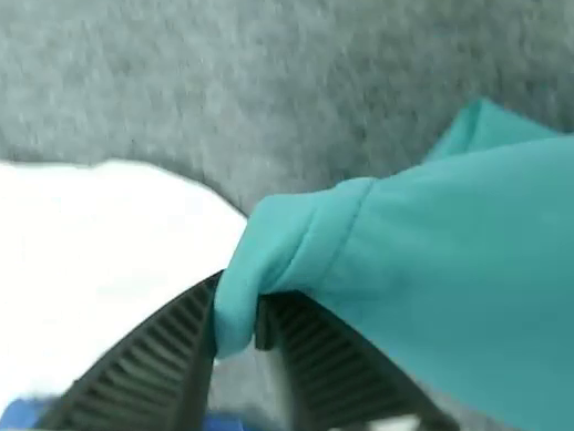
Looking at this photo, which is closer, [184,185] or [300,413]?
[300,413]

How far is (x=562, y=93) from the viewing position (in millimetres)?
206

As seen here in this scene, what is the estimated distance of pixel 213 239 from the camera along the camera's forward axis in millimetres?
217

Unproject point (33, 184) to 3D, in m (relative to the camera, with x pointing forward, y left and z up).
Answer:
(0.223, 0.114, 0.014)

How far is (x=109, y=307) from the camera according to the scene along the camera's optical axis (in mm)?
219

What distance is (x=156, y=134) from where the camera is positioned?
0.227 meters

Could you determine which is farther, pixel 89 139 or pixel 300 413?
pixel 89 139

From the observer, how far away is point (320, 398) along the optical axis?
0.293ft

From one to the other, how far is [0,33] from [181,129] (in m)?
0.101

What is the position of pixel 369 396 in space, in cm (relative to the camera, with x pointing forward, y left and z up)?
(8.8, -1.4, -3.1)

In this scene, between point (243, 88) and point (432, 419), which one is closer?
point (432, 419)

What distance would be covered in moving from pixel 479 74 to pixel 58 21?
19.1cm

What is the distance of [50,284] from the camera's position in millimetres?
218

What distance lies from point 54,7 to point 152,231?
0.381 ft

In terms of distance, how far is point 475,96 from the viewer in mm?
210

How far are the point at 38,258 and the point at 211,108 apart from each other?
10.1cm

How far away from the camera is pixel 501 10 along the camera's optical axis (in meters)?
0.206

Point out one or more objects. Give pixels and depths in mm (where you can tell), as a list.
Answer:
- teal shirt (450, 252)
- white cloth (52, 252): 218 mm
